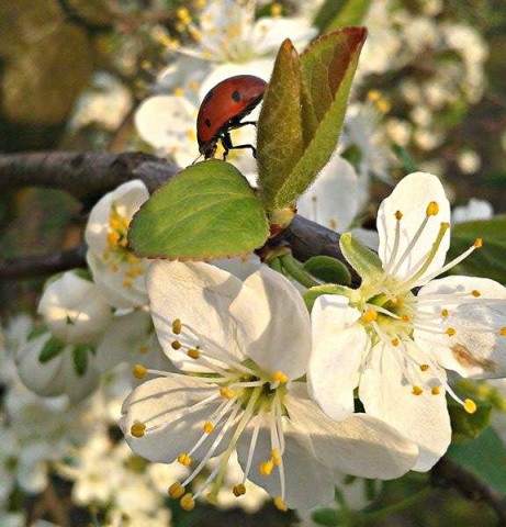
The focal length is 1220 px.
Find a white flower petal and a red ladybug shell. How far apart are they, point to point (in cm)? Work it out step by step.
White flower petal: at (355, 443), depth ≈ 9.0 cm
Red ladybug shell: at (226, 108), depth ≈ 9.7 cm
Offset across the image ≈ 2.7 cm
Depth offset = 9.7 - 9.0 = 0.7 cm
Straight-line distance = √(offset across the image² + depth offset²) = √(2.7² + 0.7²) = 2.8 cm
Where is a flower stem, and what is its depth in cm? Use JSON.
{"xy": [298, 271], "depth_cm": 9.2}
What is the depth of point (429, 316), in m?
0.094
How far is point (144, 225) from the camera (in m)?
0.083
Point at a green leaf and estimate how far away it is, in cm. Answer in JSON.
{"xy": [279, 123], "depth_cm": 8.2}
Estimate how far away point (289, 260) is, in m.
0.093
